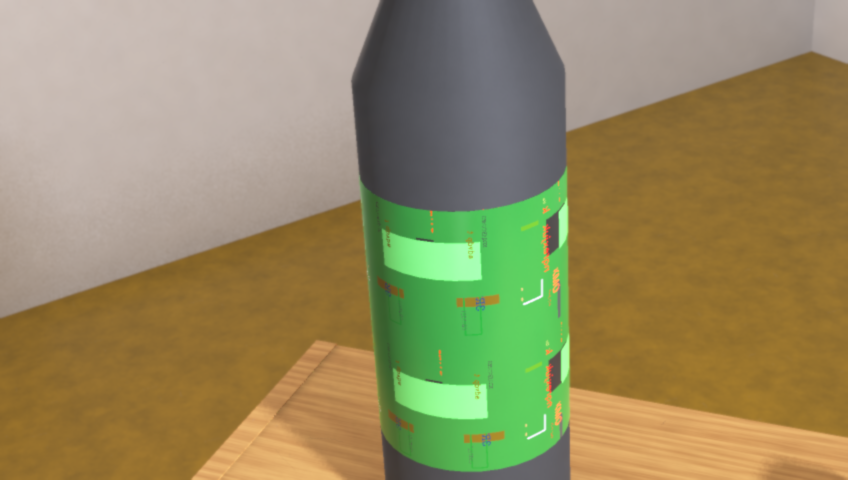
Q: Depth reading at point <145, 29>?
a) 3.56 m b) 1.44 m c) 2.26 m
A: a
Q: depth from camera for point <516, 435>
a) 1.72 m b) 0.97 m c) 0.31 m d) 0.55 m
A: d
Q: Estimate how far from the lens point <551, 13> is.
a) 4.24 m b) 8.14 m
A: a
Q: Report the point-to-point distance between point <145, 29> and point <85, 275>.
a) 0.65 m b) 1.33 m c) 0.16 m d) 0.32 m
A: a
Q: Estimate depth: point <39, 166>.
a) 3.53 m b) 7.19 m
A: a
